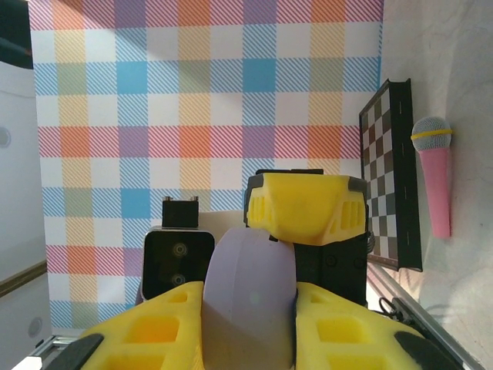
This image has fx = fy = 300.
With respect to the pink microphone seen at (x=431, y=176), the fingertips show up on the left side of the frame.
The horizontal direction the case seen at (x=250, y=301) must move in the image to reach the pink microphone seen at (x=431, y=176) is right.
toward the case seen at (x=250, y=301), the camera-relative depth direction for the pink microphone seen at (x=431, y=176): closer
